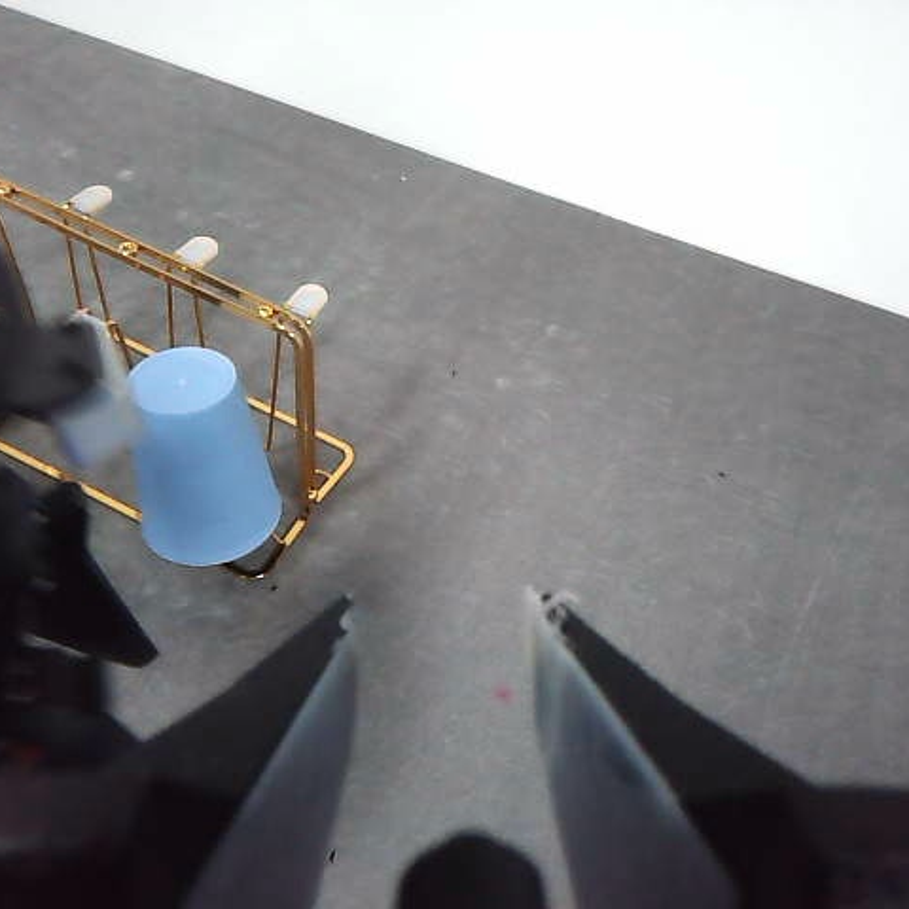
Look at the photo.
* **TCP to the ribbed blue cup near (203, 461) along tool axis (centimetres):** 30
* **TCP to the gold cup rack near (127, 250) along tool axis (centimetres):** 36
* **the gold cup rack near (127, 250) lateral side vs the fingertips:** left
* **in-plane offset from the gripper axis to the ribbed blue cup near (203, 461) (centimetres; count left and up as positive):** +13, -9
